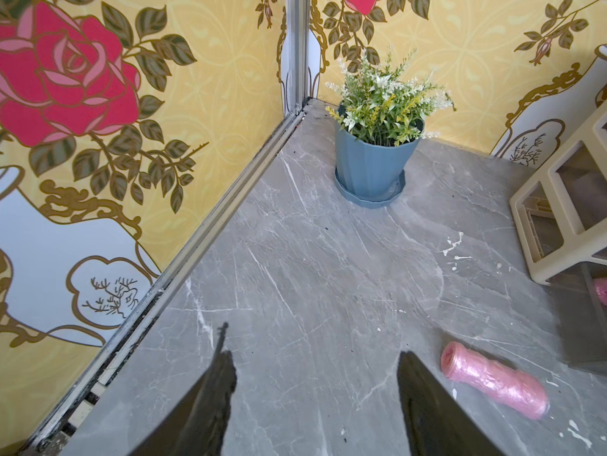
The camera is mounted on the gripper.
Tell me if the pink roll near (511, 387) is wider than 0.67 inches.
yes
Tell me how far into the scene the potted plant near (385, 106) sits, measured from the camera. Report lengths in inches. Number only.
12.8
